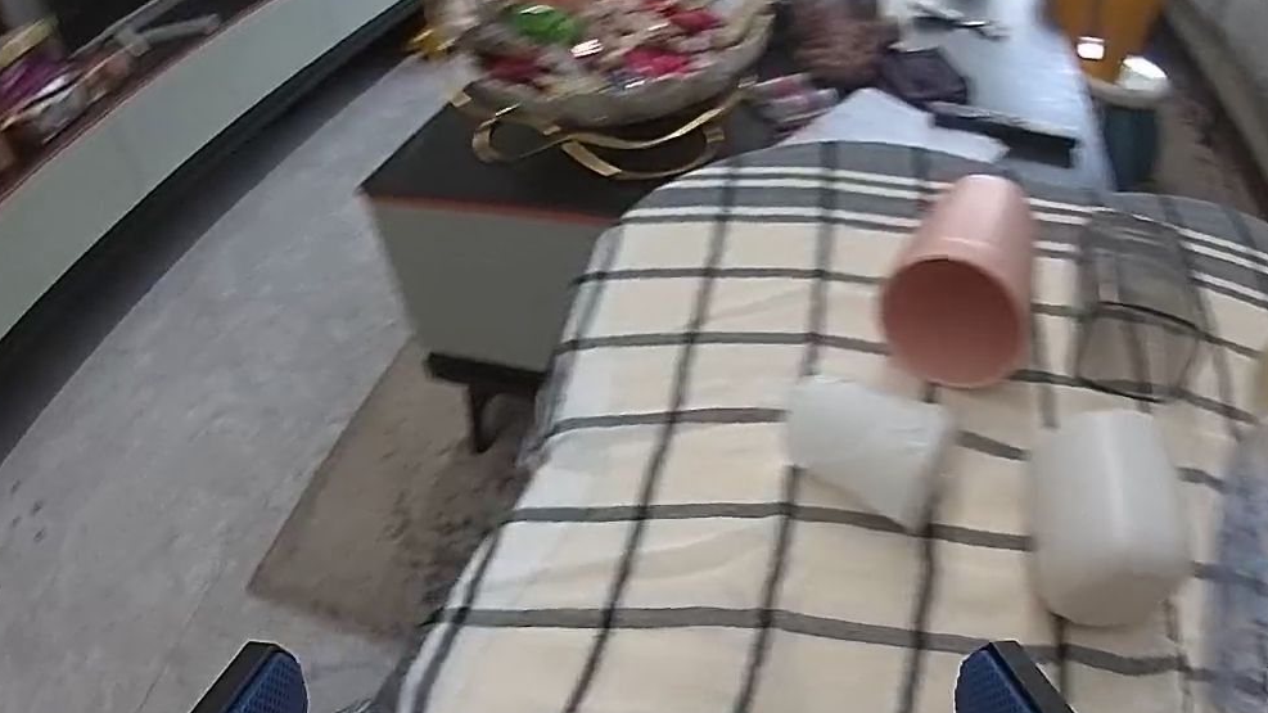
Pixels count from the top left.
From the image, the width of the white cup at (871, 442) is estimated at 0.042 m.
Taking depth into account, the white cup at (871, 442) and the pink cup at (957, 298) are 0.101 m apart.
